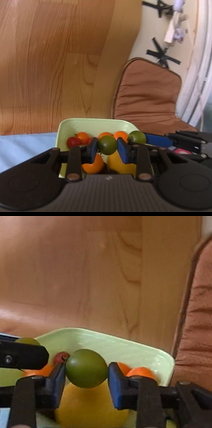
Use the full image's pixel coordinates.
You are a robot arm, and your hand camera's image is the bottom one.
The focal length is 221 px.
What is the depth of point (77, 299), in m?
0.405
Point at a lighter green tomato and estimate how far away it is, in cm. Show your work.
Pixel: (87, 368)
Opposite edges: (86, 349), (86, 388)
Size in pixels = 388 - 349 = 39 px
Real size ≈ 2.6 cm
Distance from the camera = focal length · real size / size in pixels = 221 · 2.6 / 39 = 14.7 cm
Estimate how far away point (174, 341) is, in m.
0.343
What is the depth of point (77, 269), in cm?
38.1
